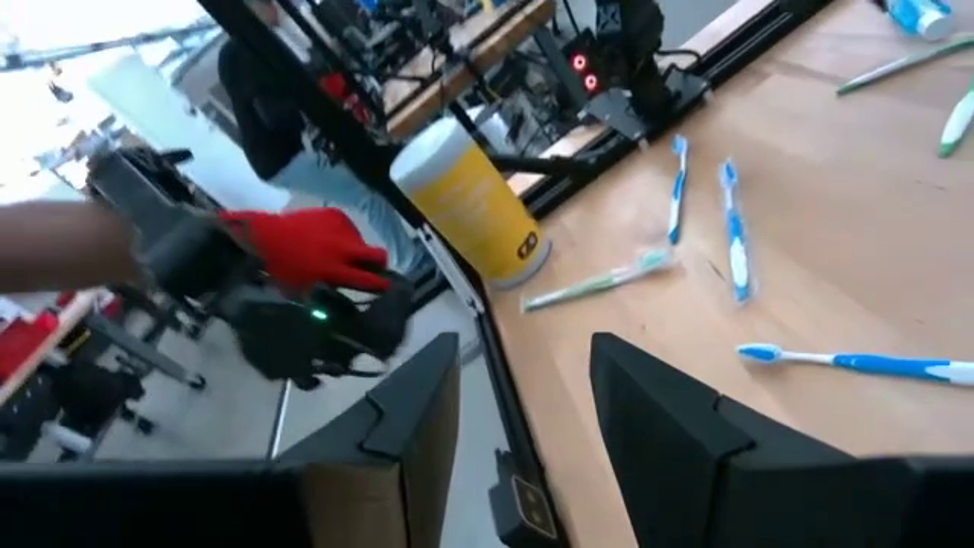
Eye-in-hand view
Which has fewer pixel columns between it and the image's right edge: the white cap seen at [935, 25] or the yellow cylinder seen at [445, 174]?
the white cap
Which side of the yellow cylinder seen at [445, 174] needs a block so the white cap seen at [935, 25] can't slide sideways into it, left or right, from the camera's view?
right
